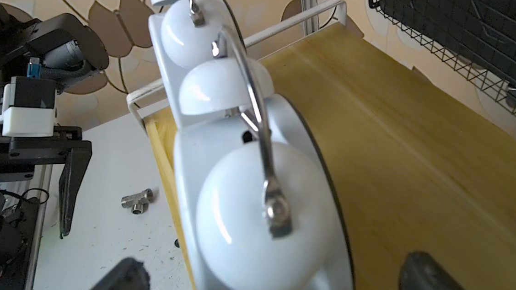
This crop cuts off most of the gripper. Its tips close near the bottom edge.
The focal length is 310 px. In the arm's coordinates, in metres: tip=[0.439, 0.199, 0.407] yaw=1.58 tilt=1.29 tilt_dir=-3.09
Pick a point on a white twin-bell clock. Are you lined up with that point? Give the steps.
White twin-bell clock: at (259, 212)
Going straight down, the gripper lands at: (270, 276)
Error right in the picture ≈ 0.001 m
Error up in the picture ≈ 0.006 m
Picture right, in the arm's axes = (cos(yaw), sin(yaw)) = (cos(1.58), sin(1.58)) = (-0.009, 1.000)
Picture up, in the arm's axes = (-sin(yaw), cos(yaw)) = (-1.000, -0.009)
Move = error right × picture right + error up × picture up = 0.001 × (-0.009, 1.000) + 0.006 × (-1.000, -0.009) = (-0.006, 0.001) m
New position = tip + move = (0.439, 0.199) + (-0.006, 0.001) = (0.433, 0.200) m
Distance to move = √((-0.006)² + 0.001²) = 0.006 m
Lined up (within 0.02 m)? 0.006 < 0.02, so yes
